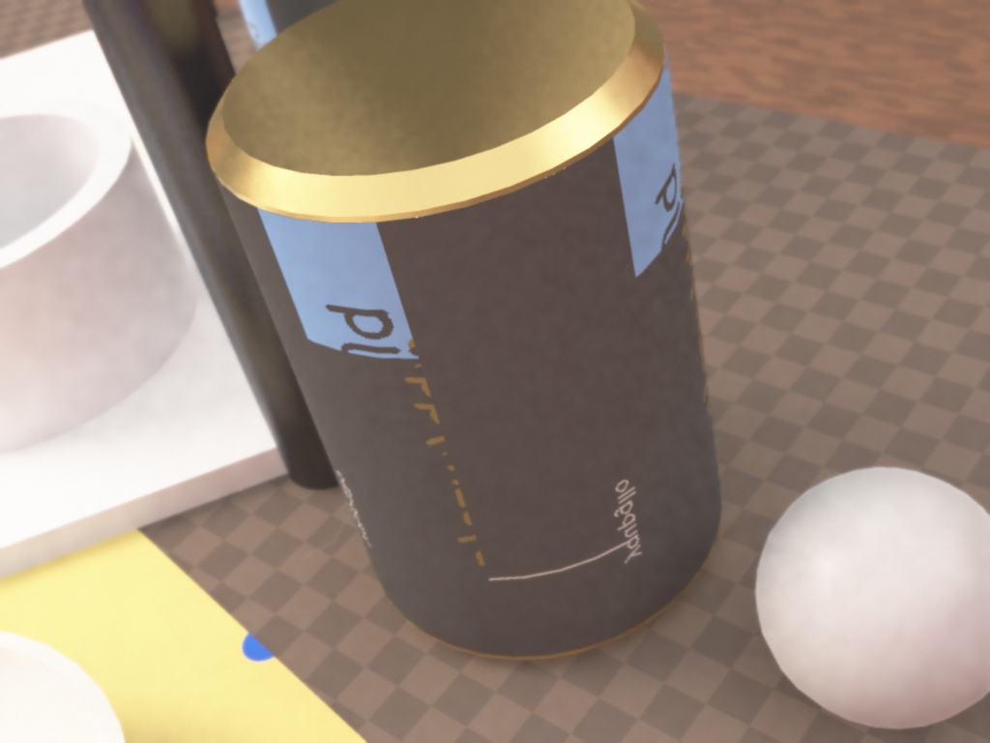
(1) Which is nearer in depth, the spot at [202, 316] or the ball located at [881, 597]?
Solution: the ball located at [881, 597]
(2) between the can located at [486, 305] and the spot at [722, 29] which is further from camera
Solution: the spot at [722, 29]
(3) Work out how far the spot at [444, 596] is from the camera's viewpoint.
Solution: approx. 23.1 cm
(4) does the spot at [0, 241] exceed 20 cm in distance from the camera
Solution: yep
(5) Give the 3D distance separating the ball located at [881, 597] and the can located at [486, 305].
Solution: approx. 7.5 cm
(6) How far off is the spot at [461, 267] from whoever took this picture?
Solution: approx. 17.8 cm
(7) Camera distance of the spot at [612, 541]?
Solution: approx. 22.0 cm
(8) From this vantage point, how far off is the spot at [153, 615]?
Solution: approx. 27.0 cm
